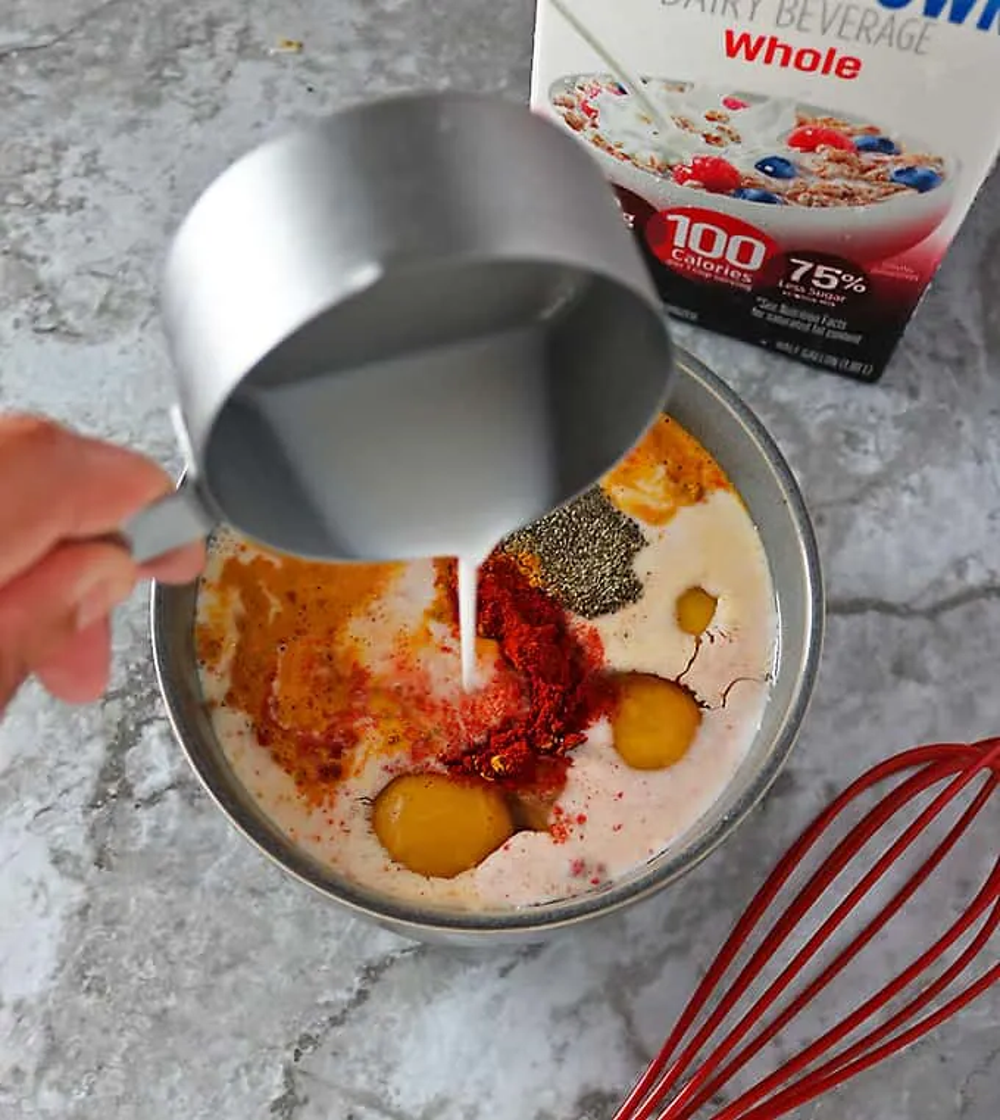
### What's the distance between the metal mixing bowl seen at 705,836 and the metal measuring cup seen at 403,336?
Taking depth into account, the metal mixing bowl seen at 705,836 and the metal measuring cup seen at 403,336 are 124 mm apart.

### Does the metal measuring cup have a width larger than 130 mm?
No.

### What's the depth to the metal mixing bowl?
The metal mixing bowl sits 425 mm from the camera.

